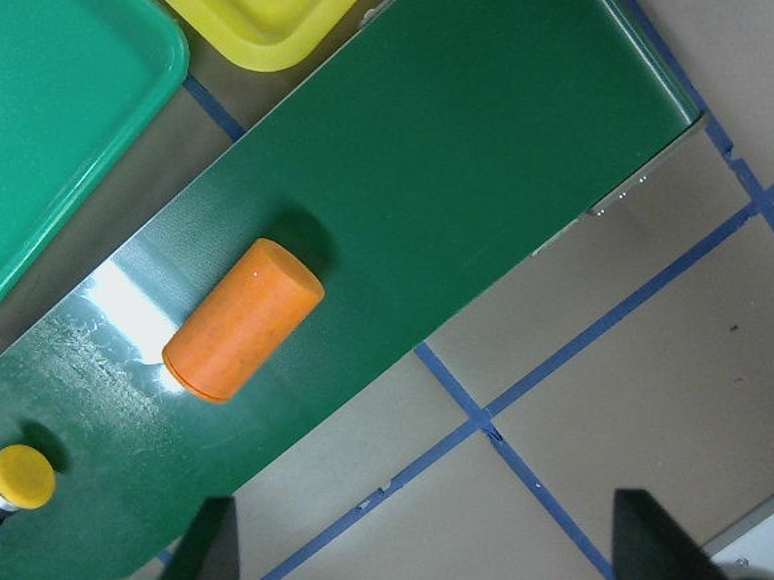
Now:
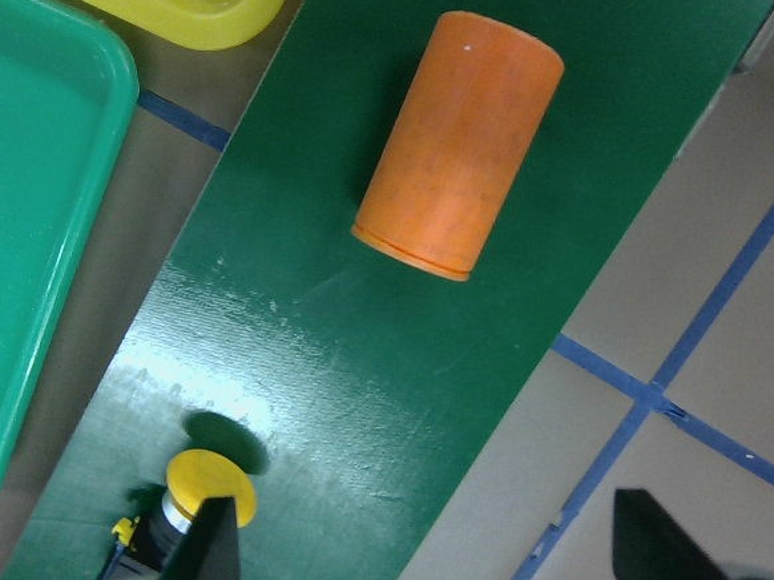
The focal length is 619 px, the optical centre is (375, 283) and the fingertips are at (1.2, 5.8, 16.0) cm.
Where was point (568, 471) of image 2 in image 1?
[404, 453]
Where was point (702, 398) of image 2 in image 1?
[519, 431]
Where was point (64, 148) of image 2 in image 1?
[117, 96]
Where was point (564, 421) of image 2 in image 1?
[413, 416]
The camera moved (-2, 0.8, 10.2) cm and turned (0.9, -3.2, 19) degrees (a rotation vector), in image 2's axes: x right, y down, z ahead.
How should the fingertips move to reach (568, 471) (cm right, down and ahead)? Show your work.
Match in image 1: (404, 453)
Lens distortion: small
With the camera's turn undone = (404, 453) rotated by (-0.9, 3.2, -19) degrees = (494, 440)
Shift in x = 494 - 568 = -74 px
Pixels from centre = 494 - 375 = 119 px
Depth = (focal length * move right - pixels from centre * move ahead) / shift = (619 * (-2) - 119 * 10.2) / (-74) = (-1238 - 1213.8) / (-74) = -2451.8 / (-74) = 33.1 cm
Right of the camera = (x - centre x) * depth / focal length = (568 - 375) * 33.1 / 619 = 10.3 cm
Down from the camera = (y - centre y) * depth / focal length = (471 - 283) * 33.1 / 619 = 10.1 cm
Offset = (right, down, depth) - fingertips = (10.3, 10.1, 33.1) - (1.2, 5.8, 16.0) = (9.1, 4.3, 17.1) cm
If I closed now, would that point be between the fingertips? no
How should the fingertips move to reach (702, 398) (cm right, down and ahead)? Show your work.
Match in image 1: (519, 431)
Lens distortion: small
With the camera's turn undone = (519, 431) rotated by (-0.9, 3.2, -19) degrees = (599, 382)
Shift in x = 599 - 702 = -103 px
Pixels from centre = 599 - 375 = 224 px
Depth = (focal length * move right - pixels from centre * move ahead) / shift = (619 * (-2) - 224 * 10.2) / (-103) = (-1238 - 2284.8) / (-103) = -3522.8 / (-103) = 34.2 cm
Right of the camera = (x - centre x) * depth / focal length = (702 - 375) * 34.2 / 619 = 18.1 cm
Down from the camera = (y - centre y) * depth / focal length = (398 - 283) * 34.2 / 619 = 6.4 cm
Offset = (right, down, depth) - fingertips = (18.1, 6.4, 34.2) - (1.2, 5.8, 16.0) = (16.9, 0.6, 18.2) cm
If I closed now, would that point be between the fingertips? no
